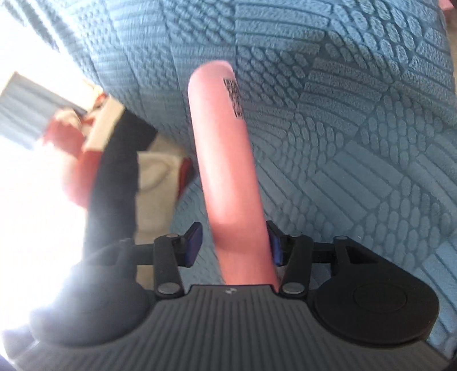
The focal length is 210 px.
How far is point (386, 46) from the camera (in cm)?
7.7
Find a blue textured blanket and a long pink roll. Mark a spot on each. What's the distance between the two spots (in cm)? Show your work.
Blue textured blanket: pixel (334, 74), depth ≈ 11.6 cm
Long pink roll: pixel (224, 153), depth ≈ 11.3 cm
Difference in the image plane ≈ 9.2 cm
Depth difference = 11.6 - 11.3 = 0.3 cm
Total distance = sqrt(difference in the image plane^2 + depth difference^2) = sqrt(9.2^2 + 0.3^2) = 9.2 cm
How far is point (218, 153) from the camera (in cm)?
11.3
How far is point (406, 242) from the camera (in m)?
0.082
